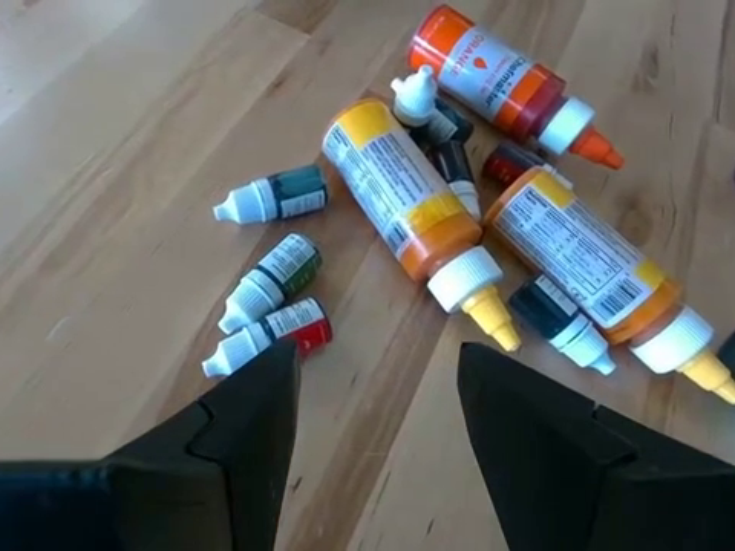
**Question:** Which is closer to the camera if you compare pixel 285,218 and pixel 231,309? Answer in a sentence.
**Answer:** That would be pixel 231,309.

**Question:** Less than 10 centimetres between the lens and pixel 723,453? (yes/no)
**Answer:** no

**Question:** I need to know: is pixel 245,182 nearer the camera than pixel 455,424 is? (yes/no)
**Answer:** no

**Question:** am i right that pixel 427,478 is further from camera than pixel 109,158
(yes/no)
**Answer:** no

